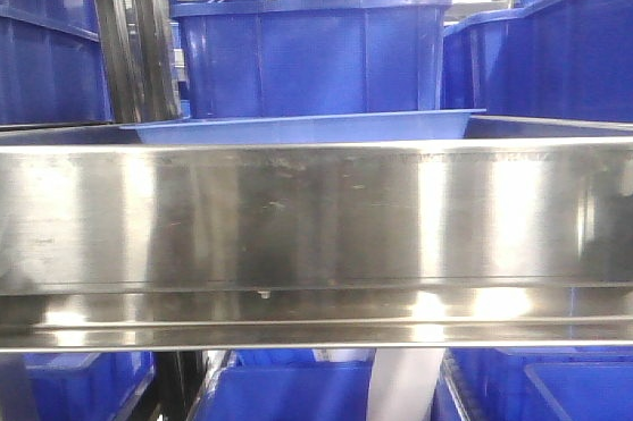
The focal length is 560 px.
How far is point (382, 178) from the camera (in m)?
0.253
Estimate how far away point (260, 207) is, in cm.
25.7
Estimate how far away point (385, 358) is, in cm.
86.2
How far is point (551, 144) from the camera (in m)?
0.250
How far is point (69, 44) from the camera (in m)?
0.920
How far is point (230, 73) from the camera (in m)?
0.726
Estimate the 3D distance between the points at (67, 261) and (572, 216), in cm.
23.6
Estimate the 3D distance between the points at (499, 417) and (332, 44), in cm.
67.9
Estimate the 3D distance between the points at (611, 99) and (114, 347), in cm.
55.0
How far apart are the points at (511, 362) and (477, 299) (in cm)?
70.9
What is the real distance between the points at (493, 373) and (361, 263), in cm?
82.1
